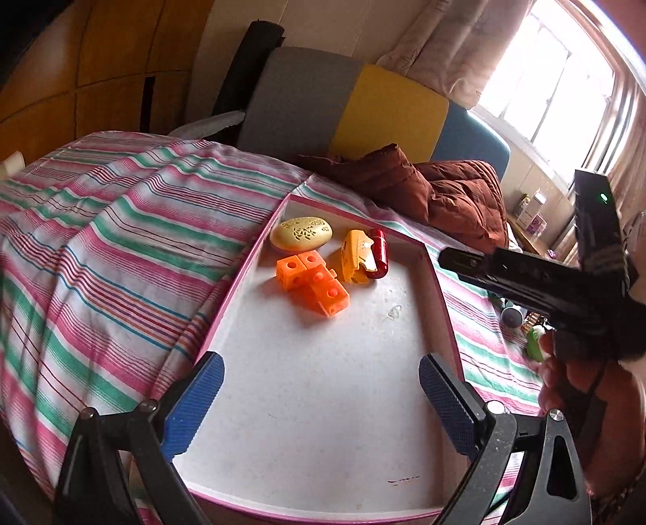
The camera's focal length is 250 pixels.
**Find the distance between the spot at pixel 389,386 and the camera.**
about 17.8 cm

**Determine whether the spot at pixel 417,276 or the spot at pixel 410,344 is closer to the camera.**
the spot at pixel 410,344

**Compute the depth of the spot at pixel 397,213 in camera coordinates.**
about 42.3 cm

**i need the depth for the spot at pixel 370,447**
about 13.9 cm

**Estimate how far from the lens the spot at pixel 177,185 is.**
about 29.0 cm

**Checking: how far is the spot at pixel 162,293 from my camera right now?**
about 17.8 cm

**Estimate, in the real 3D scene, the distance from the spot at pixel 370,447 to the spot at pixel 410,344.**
about 10.6 cm

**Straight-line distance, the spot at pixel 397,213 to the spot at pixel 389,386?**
about 33.2 cm

